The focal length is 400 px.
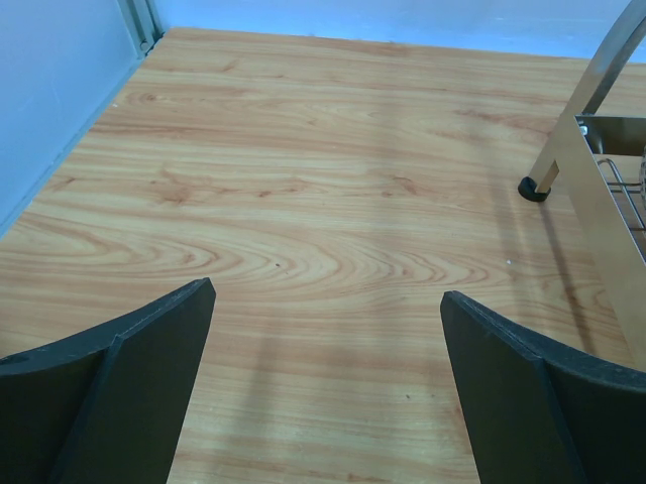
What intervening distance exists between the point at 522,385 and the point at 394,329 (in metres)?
0.155

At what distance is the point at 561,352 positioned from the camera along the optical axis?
88mm

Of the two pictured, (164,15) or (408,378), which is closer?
(408,378)

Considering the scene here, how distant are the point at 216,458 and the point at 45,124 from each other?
35.3 cm

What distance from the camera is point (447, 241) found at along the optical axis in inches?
11.21

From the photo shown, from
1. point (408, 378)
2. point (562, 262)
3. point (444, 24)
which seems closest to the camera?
point (408, 378)

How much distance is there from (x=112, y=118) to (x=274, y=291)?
25.3cm

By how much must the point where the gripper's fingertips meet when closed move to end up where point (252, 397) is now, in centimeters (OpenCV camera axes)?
(-4.1, 6.5, 6.7)

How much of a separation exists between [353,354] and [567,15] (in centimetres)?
47.0

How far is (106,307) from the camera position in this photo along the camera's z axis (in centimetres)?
24.9

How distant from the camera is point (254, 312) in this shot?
0.248m

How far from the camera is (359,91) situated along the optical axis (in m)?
0.403

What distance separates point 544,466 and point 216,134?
0.346 m

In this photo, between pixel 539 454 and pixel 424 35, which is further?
pixel 424 35

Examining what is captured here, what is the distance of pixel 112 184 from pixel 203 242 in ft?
0.342

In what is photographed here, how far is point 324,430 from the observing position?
0.206 m

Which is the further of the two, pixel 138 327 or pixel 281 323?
pixel 281 323

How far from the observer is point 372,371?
0.226 m

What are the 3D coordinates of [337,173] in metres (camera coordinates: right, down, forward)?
(0.007, -0.059, 0.327)

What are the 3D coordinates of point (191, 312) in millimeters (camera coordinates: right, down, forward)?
(-45, 21, 127)

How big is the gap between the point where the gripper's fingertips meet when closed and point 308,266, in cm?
12.1

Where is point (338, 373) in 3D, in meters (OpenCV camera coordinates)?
(0.005, 0.073, 0.225)

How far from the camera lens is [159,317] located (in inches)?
4.13

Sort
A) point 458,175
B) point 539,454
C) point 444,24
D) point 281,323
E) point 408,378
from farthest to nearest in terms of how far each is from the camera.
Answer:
point 444,24, point 458,175, point 281,323, point 408,378, point 539,454

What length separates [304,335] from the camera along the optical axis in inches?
9.40

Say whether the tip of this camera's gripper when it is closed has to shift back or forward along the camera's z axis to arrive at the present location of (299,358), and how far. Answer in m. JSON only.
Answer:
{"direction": "forward", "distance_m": 0.081}

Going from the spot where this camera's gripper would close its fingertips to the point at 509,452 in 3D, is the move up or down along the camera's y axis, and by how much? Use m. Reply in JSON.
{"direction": "down", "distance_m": 0.031}
